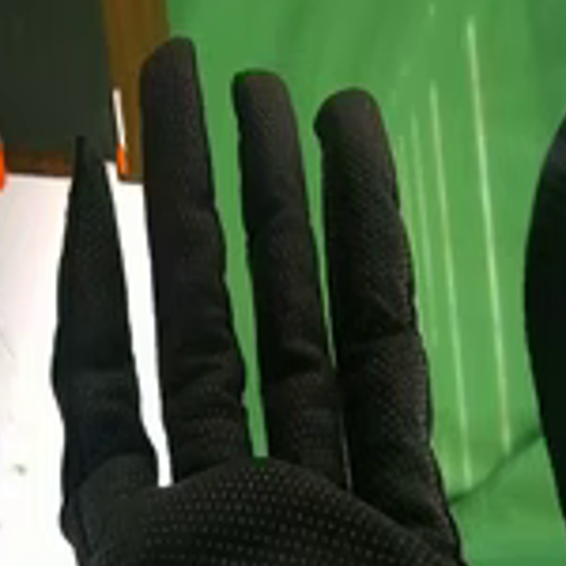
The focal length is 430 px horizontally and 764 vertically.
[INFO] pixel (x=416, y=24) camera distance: 119.4 centimetres
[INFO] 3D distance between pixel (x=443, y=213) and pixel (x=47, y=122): 114.6 centimetres
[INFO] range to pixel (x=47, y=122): 25.3 centimetres
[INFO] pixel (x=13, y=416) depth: 20.6 centimetres
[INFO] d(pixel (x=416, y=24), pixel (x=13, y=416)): 118.5 centimetres
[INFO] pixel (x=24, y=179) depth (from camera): 22.9 centimetres
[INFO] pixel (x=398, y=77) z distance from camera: 123.5 centimetres
